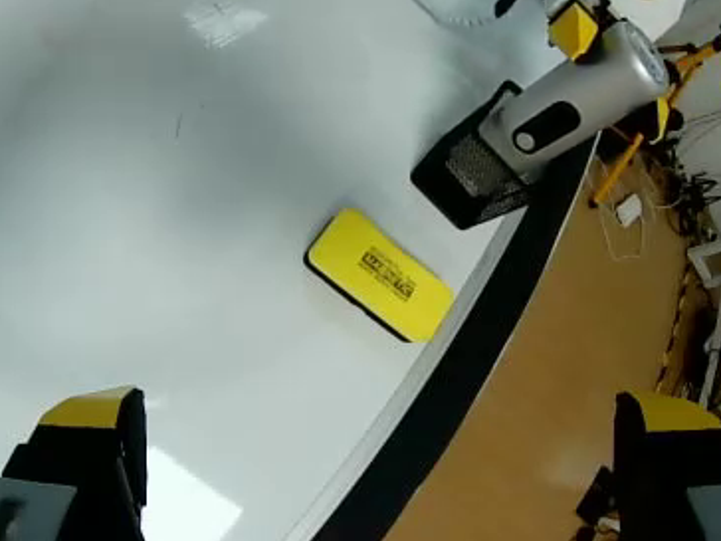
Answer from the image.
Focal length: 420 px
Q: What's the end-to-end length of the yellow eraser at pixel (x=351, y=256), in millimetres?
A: 110
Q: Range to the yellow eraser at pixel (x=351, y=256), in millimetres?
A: 295
